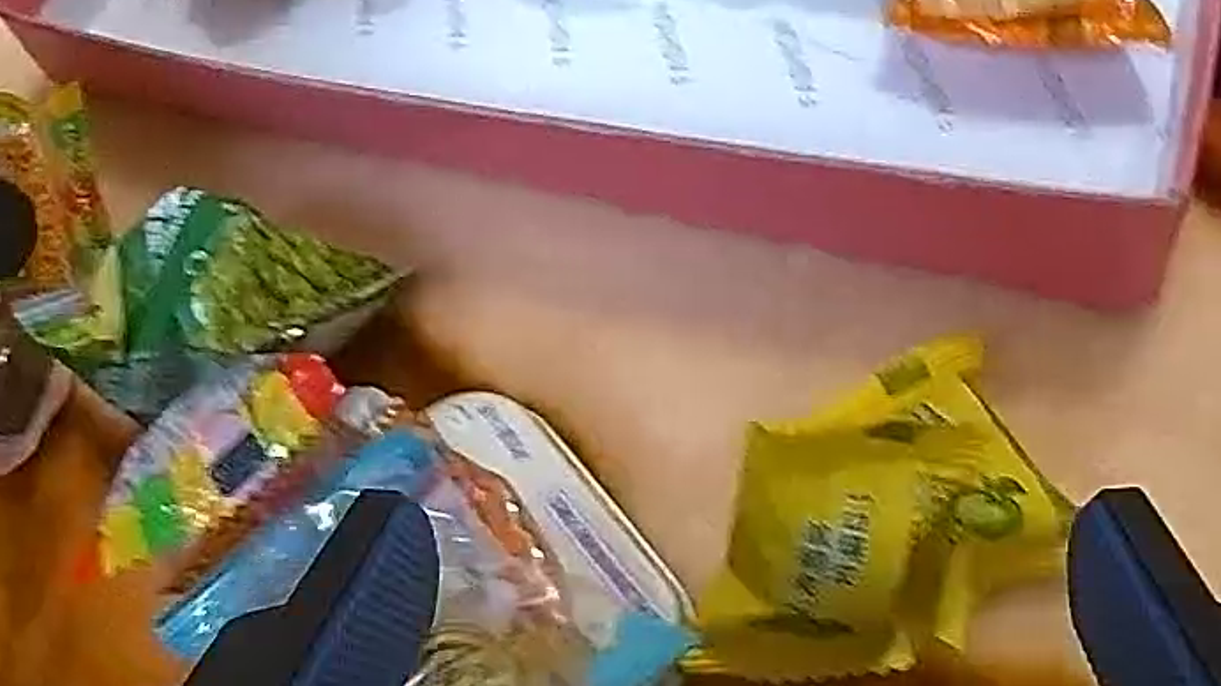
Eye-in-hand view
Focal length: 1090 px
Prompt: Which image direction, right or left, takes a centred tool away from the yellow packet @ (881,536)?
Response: left

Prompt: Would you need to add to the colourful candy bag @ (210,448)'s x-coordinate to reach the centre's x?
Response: yes

